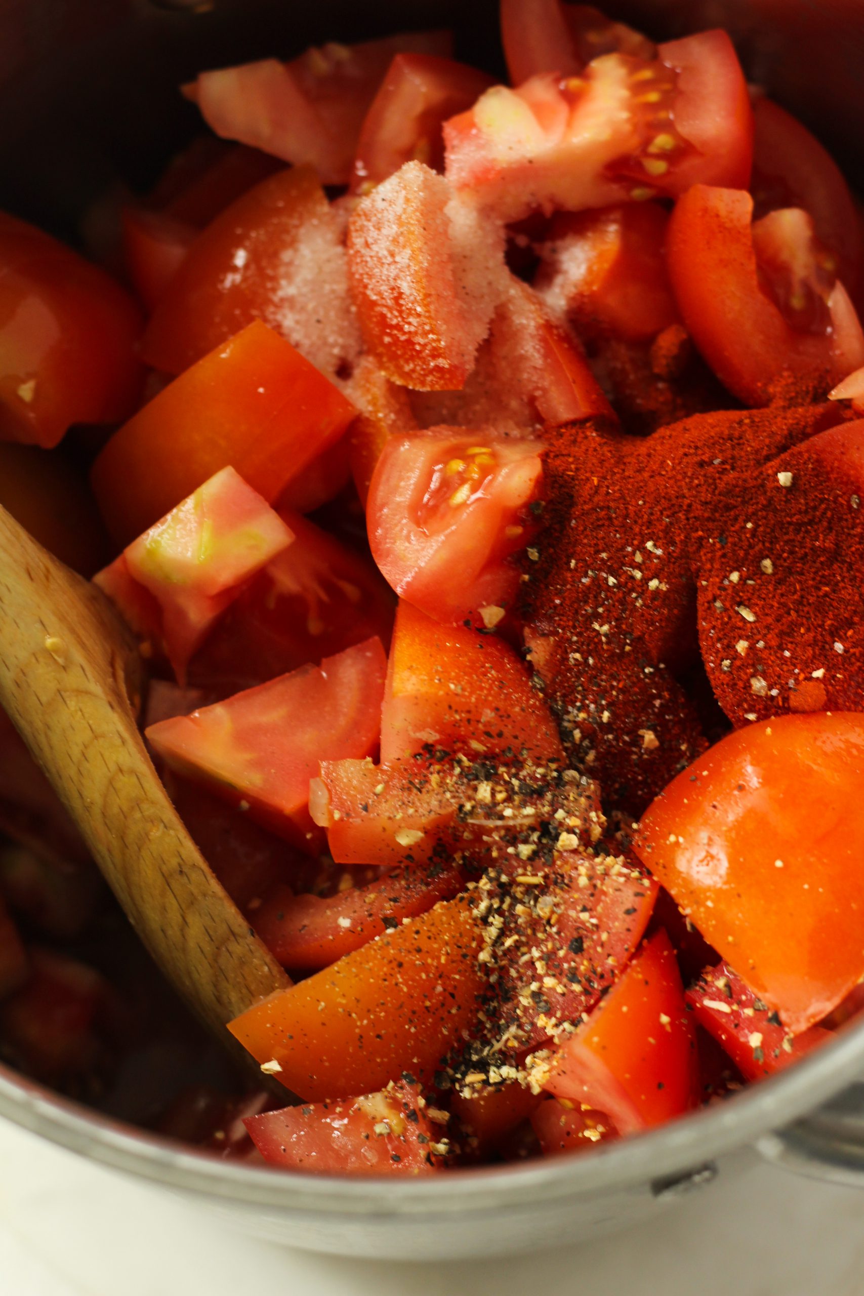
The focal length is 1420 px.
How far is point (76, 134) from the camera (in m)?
0.232
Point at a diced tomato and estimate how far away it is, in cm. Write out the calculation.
Location: (608, 132)
Edges: (447, 166), (747, 101)
Span in the image = sqrt((747 - 447)^2 + (166 - 101)^2) = 307 px
Actual span: about 4.6 cm
Depth = focal length * actual span / span in the image = 1420 * 4.6 / 307 = 21.3 cm
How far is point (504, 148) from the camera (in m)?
0.211
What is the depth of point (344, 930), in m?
0.194
